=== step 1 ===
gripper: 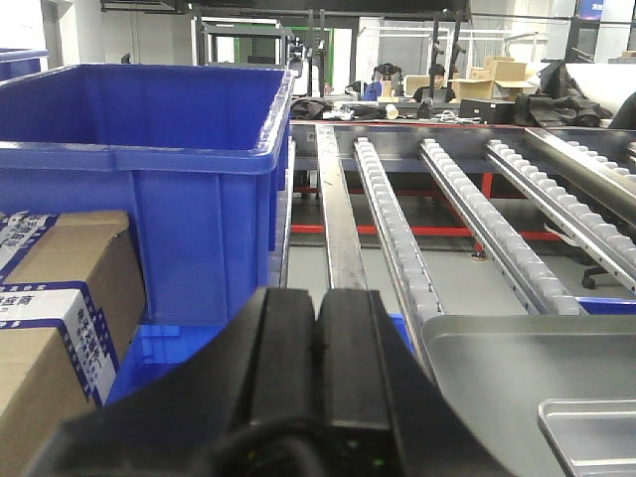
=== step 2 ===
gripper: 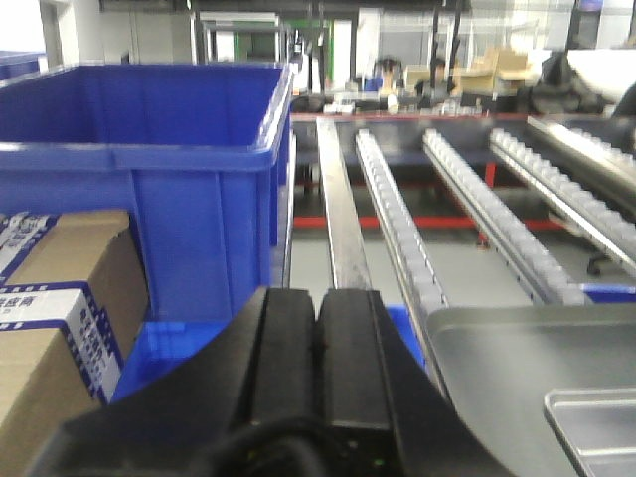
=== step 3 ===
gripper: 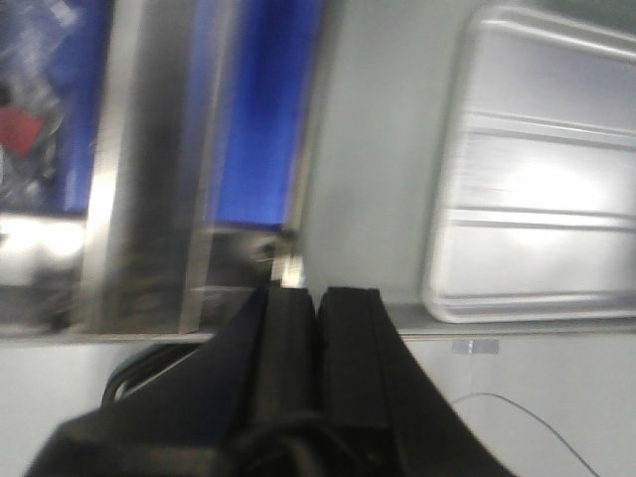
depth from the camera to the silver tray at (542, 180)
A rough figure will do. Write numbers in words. Twenty-seven centimetres
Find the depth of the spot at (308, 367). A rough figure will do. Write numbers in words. Nine centimetres
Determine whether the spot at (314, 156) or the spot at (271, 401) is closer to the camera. The spot at (271, 401)
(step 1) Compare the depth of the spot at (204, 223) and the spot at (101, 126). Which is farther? The spot at (101, 126)
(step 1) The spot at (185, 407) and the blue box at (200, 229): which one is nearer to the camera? The spot at (185, 407)
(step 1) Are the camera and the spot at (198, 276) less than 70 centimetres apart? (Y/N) Y
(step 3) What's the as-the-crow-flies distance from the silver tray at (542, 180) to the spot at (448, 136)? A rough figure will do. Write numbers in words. Six centimetres
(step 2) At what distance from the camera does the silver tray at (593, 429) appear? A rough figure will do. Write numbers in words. Thirty-six centimetres
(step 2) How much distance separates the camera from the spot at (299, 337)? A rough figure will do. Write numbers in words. Ten centimetres
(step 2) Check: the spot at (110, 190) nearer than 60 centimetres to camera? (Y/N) Y
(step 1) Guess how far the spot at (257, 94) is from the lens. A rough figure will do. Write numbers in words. Eighty centimetres
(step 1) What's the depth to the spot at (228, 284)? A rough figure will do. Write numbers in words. Forty-four centimetres
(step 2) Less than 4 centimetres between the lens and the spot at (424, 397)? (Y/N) N
